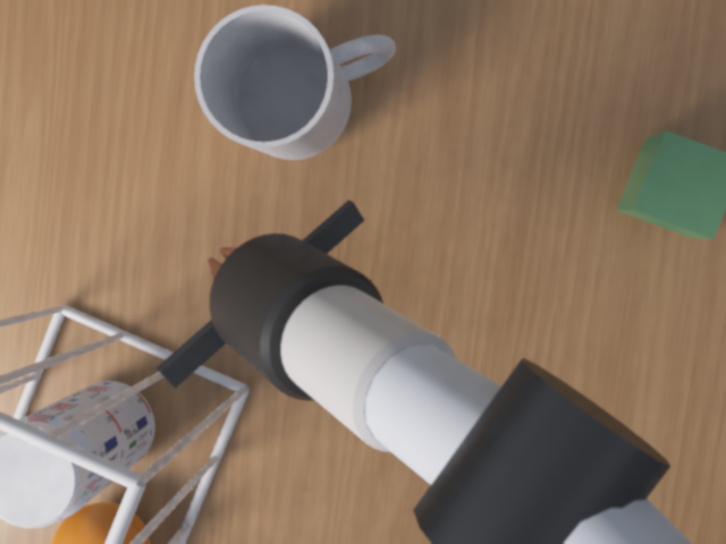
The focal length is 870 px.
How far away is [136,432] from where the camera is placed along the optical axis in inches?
22.53

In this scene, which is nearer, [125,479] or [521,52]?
[125,479]

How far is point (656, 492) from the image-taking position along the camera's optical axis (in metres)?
0.59

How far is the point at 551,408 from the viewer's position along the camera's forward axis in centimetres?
24.9

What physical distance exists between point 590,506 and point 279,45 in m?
0.42

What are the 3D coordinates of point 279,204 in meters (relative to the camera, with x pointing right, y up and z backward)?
(-0.057, 0.046, -0.597)

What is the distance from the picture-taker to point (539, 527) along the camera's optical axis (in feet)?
0.81

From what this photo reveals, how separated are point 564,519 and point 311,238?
8.89 inches

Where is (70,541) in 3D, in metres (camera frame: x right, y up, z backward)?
(-0.189, -0.175, -0.566)

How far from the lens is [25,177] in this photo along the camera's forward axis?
0.61m

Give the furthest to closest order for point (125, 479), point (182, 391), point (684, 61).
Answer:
point (182, 391) → point (684, 61) → point (125, 479)

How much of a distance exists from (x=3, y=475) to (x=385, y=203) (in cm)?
28.8

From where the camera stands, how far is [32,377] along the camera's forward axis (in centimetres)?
60.5

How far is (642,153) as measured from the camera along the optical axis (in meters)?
0.56

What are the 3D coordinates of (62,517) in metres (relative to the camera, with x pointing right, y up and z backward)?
(-0.174, -0.142, -0.506)

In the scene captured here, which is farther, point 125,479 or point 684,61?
point 684,61

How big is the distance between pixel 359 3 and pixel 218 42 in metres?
0.12

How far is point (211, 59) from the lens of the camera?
0.51 m

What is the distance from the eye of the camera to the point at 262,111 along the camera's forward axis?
1.937ft

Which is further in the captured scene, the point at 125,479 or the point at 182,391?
the point at 182,391

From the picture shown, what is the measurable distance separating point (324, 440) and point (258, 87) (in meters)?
0.25

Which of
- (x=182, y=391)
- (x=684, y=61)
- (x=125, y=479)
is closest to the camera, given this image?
(x=125, y=479)

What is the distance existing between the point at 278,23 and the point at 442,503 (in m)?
0.34
